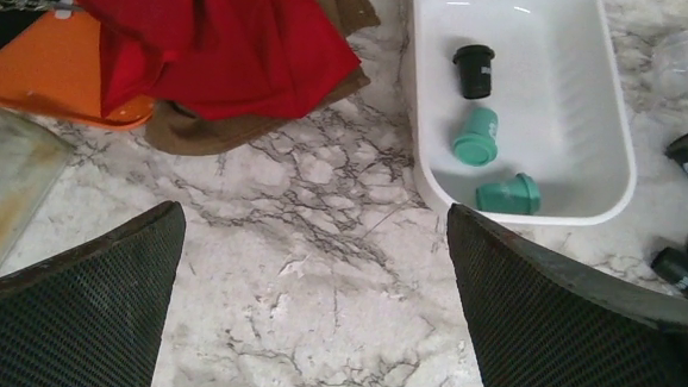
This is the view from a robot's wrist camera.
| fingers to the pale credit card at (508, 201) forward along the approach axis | Can't see any pale credit card |
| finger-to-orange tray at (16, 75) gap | 39 cm |
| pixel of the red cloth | (225, 25) |
